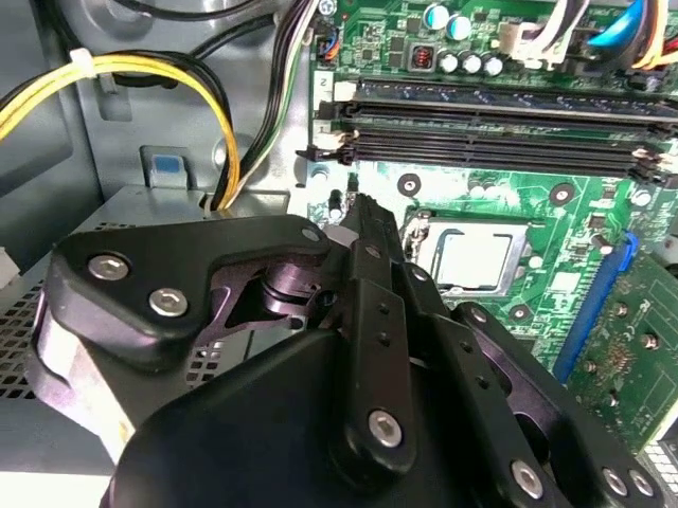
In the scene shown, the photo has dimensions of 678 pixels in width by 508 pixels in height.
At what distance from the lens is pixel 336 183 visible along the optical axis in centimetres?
20.4

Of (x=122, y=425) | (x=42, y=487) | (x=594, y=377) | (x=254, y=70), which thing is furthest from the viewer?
(x=594, y=377)

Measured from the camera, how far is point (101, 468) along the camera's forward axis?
0.090 metres

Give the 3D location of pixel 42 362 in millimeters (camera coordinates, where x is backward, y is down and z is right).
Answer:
(-77, 21, -55)

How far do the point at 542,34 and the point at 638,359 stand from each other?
0.156 metres

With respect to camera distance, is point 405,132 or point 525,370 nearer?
point 525,370

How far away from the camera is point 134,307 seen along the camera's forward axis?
67mm

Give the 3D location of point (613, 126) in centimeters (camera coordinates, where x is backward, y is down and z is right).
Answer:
(-18.2, -5.4, 12.1)

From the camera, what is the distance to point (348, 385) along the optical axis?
0.070 meters

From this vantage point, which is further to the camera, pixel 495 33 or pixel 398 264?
pixel 495 33

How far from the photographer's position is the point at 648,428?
0.189 m

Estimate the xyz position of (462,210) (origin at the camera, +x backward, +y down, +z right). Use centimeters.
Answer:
(-21.0, -2.0, 6.2)

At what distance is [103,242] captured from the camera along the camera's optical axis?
76 mm

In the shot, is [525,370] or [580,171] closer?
[525,370]

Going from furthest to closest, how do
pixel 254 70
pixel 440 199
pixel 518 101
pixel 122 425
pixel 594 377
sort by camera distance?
pixel 594 377, pixel 440 199, pixel 254 70, pixel 518 101, pixel 122 425

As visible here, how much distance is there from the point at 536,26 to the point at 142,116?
0.562 ft

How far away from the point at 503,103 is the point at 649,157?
0.081 m

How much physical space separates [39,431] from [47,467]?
11mm

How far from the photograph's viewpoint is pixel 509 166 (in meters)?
0.193

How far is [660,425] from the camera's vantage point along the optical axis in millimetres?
185

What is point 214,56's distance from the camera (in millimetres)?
183

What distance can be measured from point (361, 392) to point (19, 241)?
0.548ft
